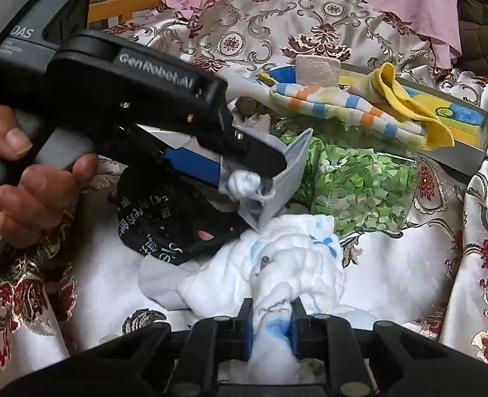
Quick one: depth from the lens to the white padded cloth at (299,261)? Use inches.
5.6 in
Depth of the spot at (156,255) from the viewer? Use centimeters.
19.2 cm
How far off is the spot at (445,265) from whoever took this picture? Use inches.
7.2 in
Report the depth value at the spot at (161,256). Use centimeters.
19.1 cm
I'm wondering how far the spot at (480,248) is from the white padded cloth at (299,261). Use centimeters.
14.1 cm
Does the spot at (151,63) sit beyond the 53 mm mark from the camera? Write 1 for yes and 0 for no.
1
